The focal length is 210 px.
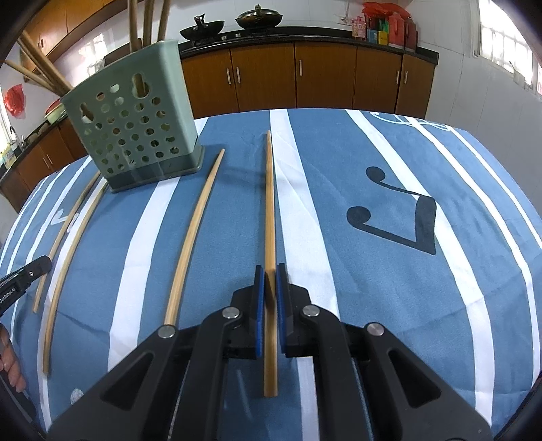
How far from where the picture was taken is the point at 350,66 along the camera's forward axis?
3.303 feet

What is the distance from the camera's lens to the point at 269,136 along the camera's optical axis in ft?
0.82

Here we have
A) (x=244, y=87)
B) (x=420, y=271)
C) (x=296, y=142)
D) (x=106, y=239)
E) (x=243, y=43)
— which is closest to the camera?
(x=420, y=271)

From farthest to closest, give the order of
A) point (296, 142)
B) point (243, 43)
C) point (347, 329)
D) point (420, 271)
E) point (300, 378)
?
point (243, 43) > point (296, 142) > point (420, 271) > point (300, 378) > point (347, 329)

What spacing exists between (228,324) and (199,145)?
20.9cm

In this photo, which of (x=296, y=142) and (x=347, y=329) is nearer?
(x=347, y=329)

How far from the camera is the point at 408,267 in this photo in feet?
0.41

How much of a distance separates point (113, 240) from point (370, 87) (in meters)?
1.60

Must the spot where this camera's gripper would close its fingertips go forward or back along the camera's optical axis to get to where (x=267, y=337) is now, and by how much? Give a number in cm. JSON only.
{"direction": "back", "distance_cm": 2.6}

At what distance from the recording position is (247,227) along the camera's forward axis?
159mm

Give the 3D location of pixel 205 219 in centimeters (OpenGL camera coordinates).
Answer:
(-5.3, 0.1, -16.6)

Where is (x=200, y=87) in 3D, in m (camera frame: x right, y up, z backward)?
(-0.431, 0.825, -1.042)

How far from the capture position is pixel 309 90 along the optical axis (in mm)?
1143

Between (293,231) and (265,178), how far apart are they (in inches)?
2.66

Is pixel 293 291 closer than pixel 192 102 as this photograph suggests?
Yes

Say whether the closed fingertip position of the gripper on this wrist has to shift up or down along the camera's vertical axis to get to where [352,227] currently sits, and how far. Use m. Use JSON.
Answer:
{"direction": "up", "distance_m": 0.032}

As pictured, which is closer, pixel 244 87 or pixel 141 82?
pixel 141 82

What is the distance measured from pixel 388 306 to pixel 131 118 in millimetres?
259

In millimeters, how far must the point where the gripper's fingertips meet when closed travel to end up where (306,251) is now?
31

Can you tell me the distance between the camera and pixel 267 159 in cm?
21.1

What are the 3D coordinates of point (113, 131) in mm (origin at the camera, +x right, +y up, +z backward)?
(-158, 91, -151)

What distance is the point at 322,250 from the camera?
0.14 metres

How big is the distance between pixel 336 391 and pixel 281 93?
1.41 meters

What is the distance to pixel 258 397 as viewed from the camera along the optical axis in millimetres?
83

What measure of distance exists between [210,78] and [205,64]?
10.2cm

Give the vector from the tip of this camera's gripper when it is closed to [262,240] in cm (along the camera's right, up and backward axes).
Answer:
(-0.6, 2.3, -2.1)

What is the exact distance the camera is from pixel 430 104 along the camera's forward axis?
1.14m
